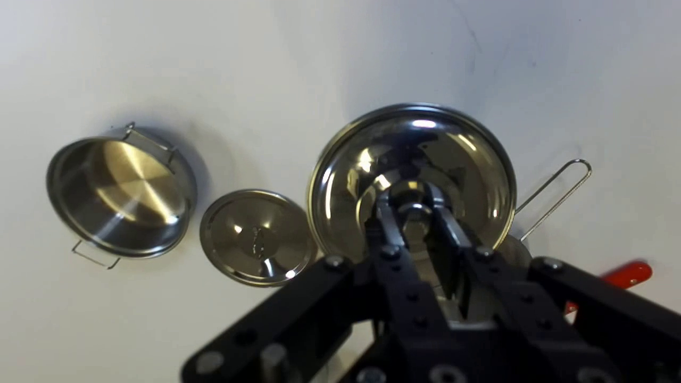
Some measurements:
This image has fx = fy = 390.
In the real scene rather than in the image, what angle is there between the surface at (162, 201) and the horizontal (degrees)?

1°

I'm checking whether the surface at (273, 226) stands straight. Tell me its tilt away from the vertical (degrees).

90°

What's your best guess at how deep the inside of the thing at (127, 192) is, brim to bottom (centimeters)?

3.5 cm

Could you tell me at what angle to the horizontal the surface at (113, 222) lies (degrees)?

79°

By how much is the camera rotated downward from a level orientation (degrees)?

62°

